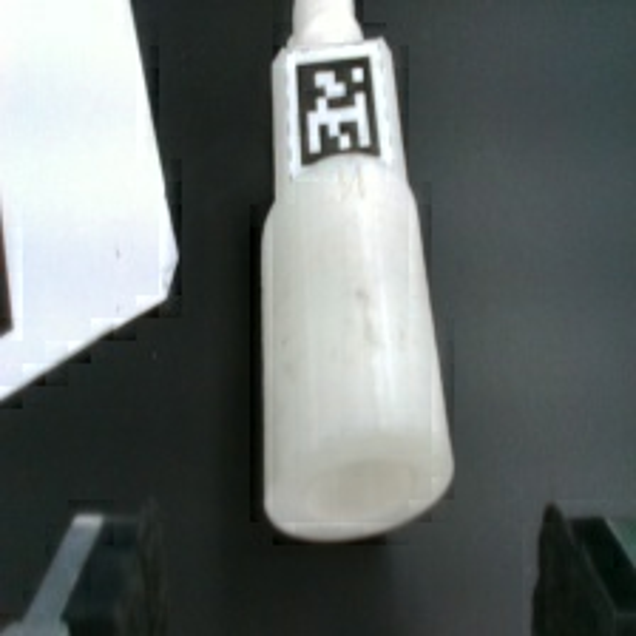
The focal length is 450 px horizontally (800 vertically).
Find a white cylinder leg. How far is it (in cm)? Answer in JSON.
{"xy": [347, 327], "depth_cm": 8.8}
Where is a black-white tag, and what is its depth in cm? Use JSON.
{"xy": [336, 114], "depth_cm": 10.8}
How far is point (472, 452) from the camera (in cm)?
12.9
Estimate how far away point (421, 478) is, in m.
0.09
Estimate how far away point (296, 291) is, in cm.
9.4
